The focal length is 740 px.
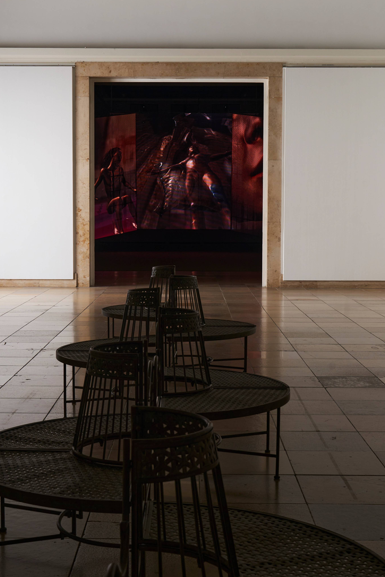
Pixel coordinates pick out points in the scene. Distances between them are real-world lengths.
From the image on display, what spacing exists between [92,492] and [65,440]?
2.38 feet

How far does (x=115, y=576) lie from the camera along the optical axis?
163 cm

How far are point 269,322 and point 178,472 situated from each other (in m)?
8.05

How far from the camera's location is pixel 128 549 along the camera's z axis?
2375mm

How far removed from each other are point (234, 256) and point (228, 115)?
3786 millimetres

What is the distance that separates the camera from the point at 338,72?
14023 mm

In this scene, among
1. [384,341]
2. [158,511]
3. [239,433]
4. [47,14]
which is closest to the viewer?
[158,511]

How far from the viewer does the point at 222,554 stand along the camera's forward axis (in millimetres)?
2539

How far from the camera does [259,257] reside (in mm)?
19822

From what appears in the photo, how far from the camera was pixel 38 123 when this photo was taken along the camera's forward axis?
13.9 m

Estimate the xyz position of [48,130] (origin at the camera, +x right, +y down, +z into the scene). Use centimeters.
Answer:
(-273, -300, 1394)

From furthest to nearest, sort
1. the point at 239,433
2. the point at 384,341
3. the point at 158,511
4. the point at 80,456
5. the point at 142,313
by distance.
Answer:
the point at 384,341 > the point at 142,313 > the point at 239,433 > the point at 80,456 > the point at 158,511

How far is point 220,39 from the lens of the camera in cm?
1388

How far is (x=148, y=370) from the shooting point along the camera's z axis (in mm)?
3291

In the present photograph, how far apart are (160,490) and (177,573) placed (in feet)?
3.17

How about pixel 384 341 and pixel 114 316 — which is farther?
pixel 384 341

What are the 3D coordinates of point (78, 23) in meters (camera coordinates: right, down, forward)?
(-2.14, -4.96, 13.72)

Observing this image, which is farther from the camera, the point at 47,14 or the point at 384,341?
the point at 47,14

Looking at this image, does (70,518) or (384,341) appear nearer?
(70,518)

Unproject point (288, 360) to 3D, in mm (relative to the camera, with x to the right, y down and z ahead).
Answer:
(953, 717, 7374)

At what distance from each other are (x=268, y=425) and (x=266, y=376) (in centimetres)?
47

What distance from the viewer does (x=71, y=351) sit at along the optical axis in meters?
5.13

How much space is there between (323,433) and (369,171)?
999 cm
